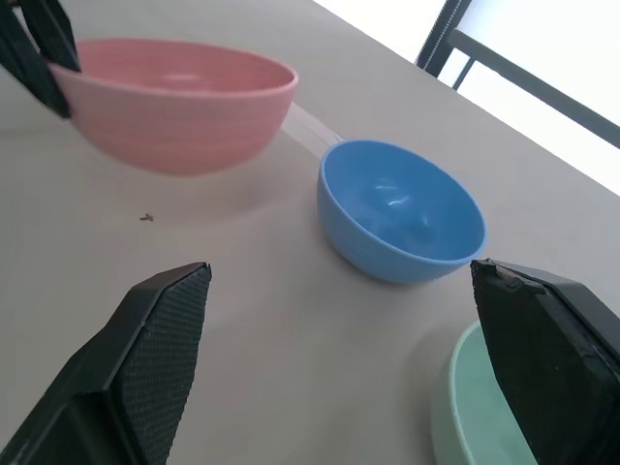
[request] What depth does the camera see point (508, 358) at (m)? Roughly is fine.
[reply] 0.08
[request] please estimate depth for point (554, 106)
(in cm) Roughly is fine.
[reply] 77
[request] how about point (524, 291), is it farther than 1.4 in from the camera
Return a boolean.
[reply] True
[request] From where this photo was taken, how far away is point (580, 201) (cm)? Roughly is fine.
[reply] 52
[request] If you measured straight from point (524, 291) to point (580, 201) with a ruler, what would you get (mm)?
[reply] 567
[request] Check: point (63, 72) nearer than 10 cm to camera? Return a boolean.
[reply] False
